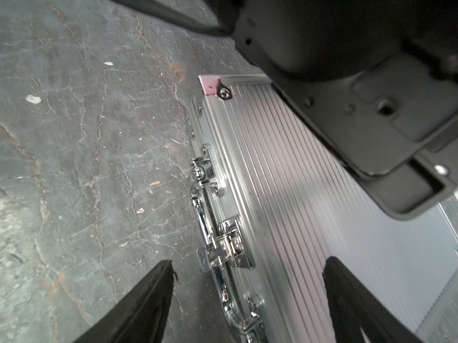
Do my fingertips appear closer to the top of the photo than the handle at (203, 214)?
No.
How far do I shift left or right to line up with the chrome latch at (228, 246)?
To be in line with the chrome latch at (228, 246), the fingertips should slide 11 mm to the left.
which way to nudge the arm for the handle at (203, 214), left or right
From the hand's current position, the handle at (203, 214) is to the left.
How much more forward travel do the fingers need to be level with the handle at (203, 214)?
Along where the gripper points, the separation between its tips and the handle at (203, 214) is 57 mm.
